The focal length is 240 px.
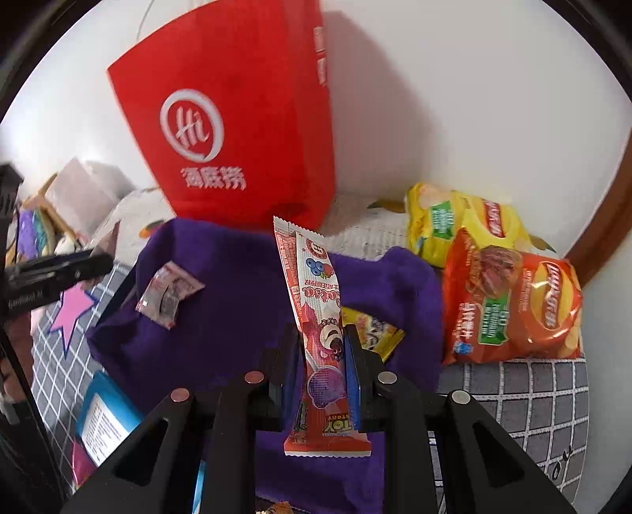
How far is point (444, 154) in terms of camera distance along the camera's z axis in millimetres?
255

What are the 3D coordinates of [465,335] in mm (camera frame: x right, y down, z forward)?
(118, 54, 168)

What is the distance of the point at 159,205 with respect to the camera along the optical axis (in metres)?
0.376

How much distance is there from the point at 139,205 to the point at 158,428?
0.506 m

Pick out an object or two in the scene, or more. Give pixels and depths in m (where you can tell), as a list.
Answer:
- yellow crisp bag (462, 221): 0.220 m
- long red-and-white candy stick packet (320, 332): 0.109 m
- orange crisp bag (514, 308): 0.160 m
- blue-edged box (102, 422)

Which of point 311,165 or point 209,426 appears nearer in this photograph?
point 209,426

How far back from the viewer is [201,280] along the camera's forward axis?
0.253 meters

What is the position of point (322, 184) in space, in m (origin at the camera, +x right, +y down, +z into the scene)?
(0.001, -0.096, 0.265)

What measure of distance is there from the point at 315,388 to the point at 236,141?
20.4cm

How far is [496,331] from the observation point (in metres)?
0.163

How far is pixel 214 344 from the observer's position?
0.688 feet

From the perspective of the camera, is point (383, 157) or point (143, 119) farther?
point (383, 157)

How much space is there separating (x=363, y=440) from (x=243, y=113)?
0.769ft

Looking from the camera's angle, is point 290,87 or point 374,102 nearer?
point 290,87

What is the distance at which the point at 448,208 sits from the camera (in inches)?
8.93

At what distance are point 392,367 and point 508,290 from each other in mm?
121

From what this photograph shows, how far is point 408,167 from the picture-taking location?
28.7cm

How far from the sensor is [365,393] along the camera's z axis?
0.234ft
